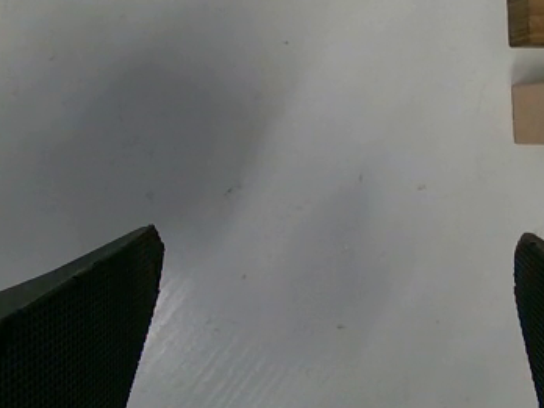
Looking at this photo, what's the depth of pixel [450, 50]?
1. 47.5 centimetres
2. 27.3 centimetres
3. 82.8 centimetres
2
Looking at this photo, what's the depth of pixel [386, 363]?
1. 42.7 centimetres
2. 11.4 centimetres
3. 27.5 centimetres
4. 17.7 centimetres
3
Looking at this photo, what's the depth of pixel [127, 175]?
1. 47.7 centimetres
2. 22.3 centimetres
2
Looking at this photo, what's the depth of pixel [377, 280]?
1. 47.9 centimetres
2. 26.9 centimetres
2
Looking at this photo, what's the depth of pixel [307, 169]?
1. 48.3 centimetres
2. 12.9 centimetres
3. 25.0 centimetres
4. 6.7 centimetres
3
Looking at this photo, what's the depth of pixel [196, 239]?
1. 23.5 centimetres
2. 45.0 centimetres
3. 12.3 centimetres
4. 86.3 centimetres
1
